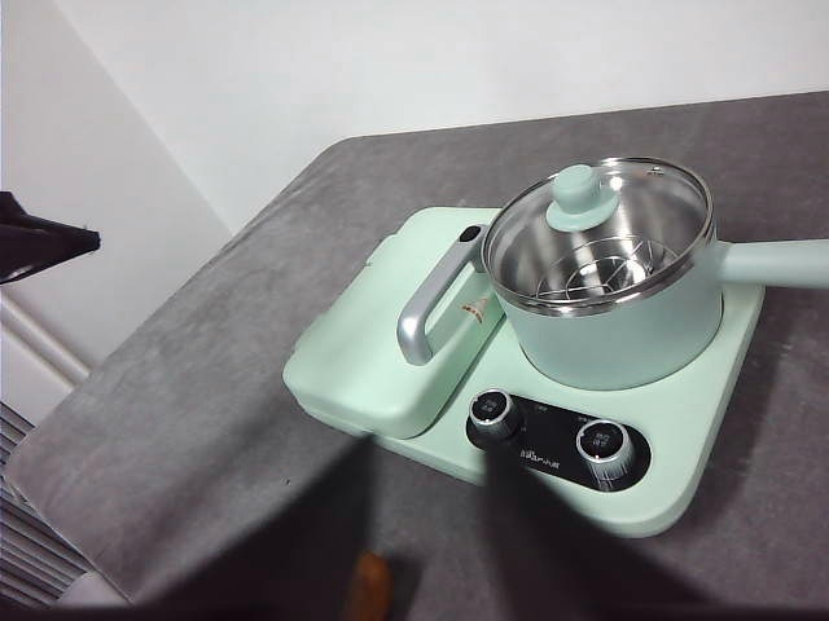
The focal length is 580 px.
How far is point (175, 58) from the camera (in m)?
1.22
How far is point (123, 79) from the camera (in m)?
1.38
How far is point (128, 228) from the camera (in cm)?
147.2
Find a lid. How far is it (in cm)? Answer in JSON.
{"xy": [602, 233], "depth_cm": 40.5}
